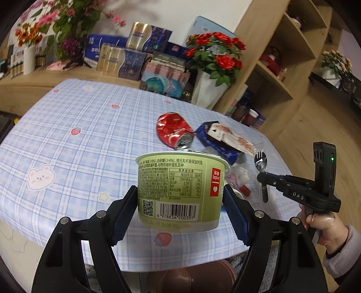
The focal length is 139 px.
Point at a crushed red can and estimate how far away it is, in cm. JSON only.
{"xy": [174, 133], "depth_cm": 31.9}
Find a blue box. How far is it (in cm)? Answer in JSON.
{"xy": [216, 144], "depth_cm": 37.0}
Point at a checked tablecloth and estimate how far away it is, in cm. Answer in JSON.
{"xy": [79, 135], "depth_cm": 25.4}
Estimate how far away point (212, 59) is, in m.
0.48
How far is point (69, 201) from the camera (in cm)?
15.9
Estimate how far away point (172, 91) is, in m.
0.58
